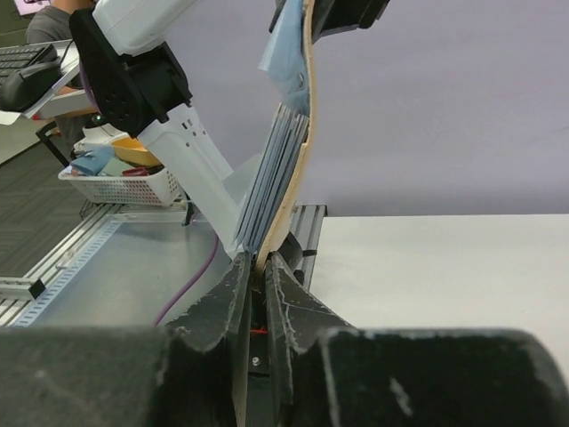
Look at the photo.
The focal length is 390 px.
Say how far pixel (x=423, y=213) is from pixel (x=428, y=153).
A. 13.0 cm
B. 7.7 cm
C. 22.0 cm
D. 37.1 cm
A
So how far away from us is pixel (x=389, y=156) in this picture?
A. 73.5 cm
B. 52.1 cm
A
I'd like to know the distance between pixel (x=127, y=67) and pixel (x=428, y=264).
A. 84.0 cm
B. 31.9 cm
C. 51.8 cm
C
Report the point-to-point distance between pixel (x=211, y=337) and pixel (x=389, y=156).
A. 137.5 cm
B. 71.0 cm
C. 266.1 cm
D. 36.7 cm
B
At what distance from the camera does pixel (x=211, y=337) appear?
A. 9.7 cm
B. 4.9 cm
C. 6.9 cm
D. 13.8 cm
C
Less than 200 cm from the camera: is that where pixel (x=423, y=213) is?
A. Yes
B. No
A
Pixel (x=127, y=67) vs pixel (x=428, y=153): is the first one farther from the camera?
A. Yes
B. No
B
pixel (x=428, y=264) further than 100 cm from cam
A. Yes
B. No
B
